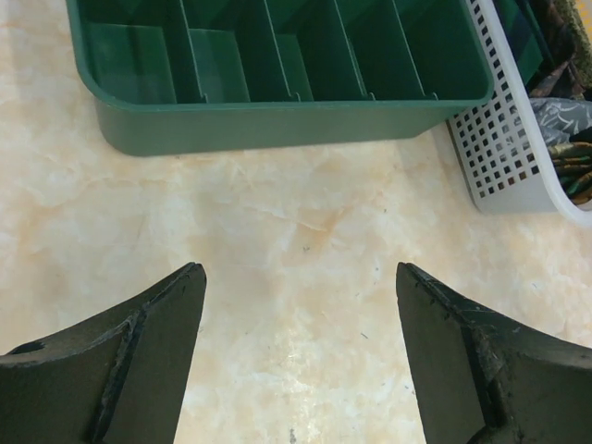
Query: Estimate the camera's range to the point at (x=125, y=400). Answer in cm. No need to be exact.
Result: Roughly 8 cm
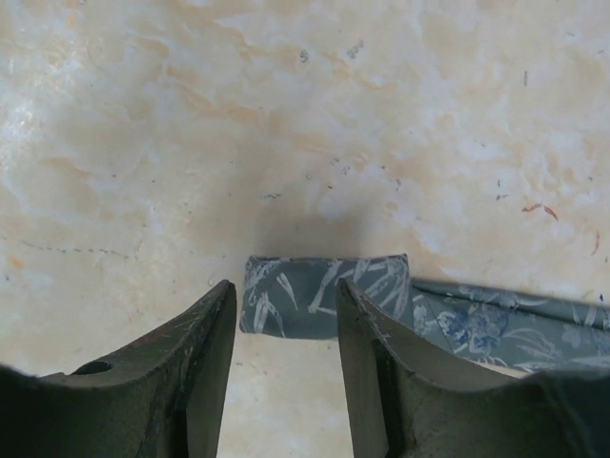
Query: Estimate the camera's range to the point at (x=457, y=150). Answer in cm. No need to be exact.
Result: Roughly 21 cm
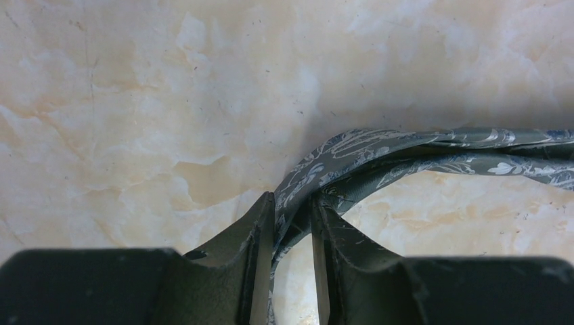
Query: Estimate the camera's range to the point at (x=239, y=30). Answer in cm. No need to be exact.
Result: Roughly 15 cm
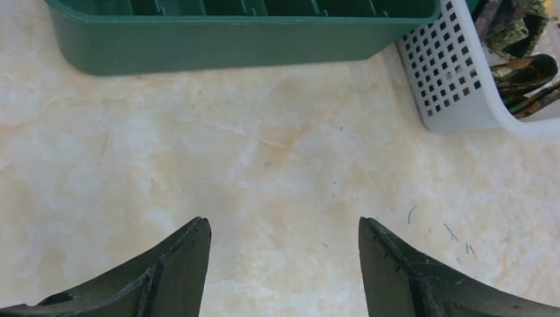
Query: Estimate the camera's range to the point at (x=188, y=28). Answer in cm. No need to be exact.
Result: Roughly 24 cm
